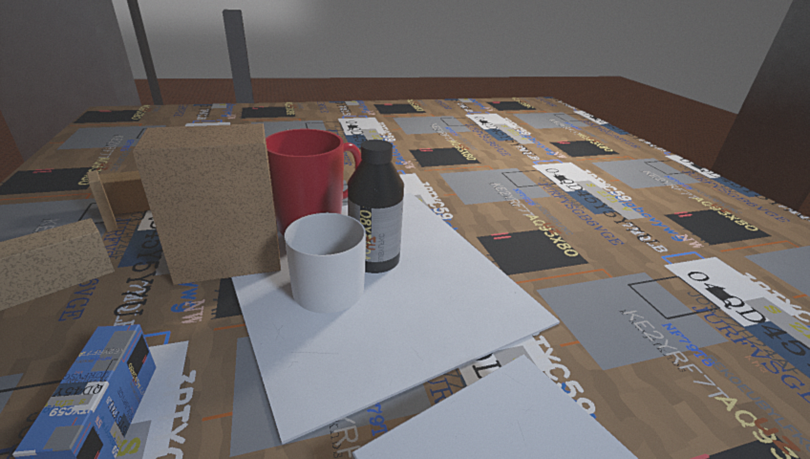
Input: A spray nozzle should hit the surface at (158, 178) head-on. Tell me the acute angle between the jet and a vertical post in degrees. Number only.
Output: 90
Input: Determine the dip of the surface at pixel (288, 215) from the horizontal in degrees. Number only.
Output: 85
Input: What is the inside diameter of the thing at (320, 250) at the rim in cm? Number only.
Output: 6.9
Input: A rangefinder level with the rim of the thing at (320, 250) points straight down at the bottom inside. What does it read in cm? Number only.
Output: 6.0
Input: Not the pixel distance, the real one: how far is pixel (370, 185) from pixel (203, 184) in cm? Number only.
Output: 14.4
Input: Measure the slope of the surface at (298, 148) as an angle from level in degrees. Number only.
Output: 89
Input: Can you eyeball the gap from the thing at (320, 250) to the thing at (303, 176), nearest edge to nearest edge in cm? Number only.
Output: 4.6
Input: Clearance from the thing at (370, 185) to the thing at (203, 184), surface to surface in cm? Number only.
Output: 7.1
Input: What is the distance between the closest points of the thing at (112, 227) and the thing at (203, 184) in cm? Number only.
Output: 10.1
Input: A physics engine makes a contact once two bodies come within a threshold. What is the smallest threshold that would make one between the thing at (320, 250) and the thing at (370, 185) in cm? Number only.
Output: 0.5
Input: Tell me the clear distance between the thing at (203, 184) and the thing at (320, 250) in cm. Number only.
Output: 2.2
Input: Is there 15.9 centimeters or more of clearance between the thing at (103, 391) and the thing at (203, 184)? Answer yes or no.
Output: no
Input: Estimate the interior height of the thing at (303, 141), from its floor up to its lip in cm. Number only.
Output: 9.9
